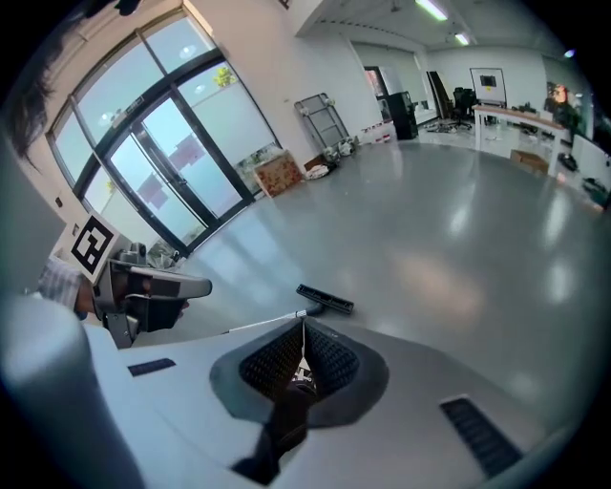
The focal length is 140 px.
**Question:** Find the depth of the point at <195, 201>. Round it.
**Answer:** 191 cm.

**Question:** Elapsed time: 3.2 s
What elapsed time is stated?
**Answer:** 3.2 s

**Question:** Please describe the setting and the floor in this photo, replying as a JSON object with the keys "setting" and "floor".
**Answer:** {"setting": "a large indoor room with glass doors", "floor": "smooth, shiny and grey"}

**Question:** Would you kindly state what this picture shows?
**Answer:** The picture shows a wide-angle view of a spacious indoor room, with gripper parts in the foreground, a second device bearing a black-and-white square marker on the left, and glass doors, a table and various items in the background.

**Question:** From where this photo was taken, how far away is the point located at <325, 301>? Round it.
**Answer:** 54 cm.

